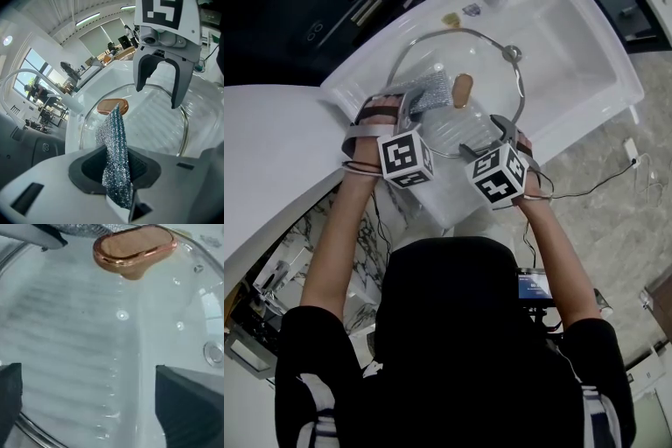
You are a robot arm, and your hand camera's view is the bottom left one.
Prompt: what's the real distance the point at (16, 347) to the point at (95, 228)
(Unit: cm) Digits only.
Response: 13.7

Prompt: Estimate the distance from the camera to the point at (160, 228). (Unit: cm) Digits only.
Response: 10.4

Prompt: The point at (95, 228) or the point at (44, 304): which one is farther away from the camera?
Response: point at (44, 304)

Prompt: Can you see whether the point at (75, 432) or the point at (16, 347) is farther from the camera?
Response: point at (16, 347)

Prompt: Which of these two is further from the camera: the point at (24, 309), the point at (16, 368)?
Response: point at (24, 309)

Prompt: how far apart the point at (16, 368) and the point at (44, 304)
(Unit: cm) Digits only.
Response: 12.2

